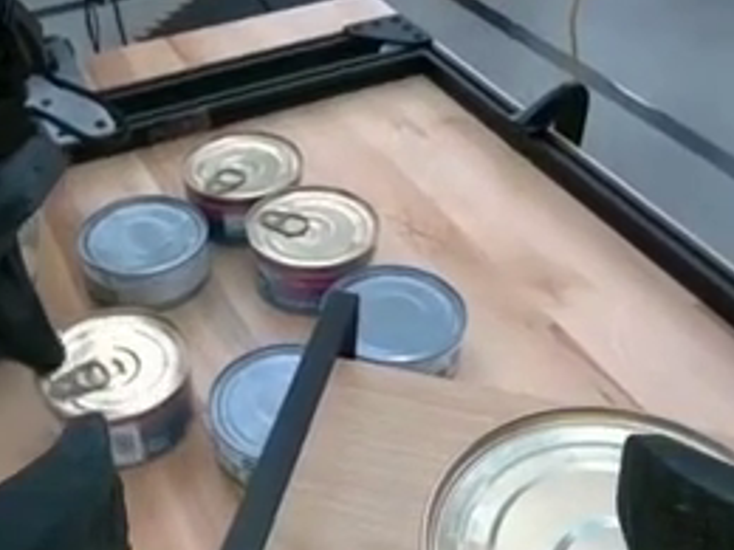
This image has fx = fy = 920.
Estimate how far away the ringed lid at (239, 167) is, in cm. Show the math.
Actual size ~ 7.9 cm
Edge pixels: (187, 167), (300, 167)
Size in pixels = 300 - 187 = 113 px
Distance = focal length * actual size / size in pixels = 920 * 7.9 / 113 = 64.3 cm
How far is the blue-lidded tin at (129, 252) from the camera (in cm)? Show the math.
Actual size ~ 8.6 cm
Edge pixels: (77, 252), (210, 252)
Size in pixels = 210 - 77 = 133 px
Distance = focal length * actual size / size in pixels = 920 * 8.6 / 133 = 59.5 cm
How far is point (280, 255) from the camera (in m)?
0.565
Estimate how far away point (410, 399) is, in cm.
32.9
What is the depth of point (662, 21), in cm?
285.2
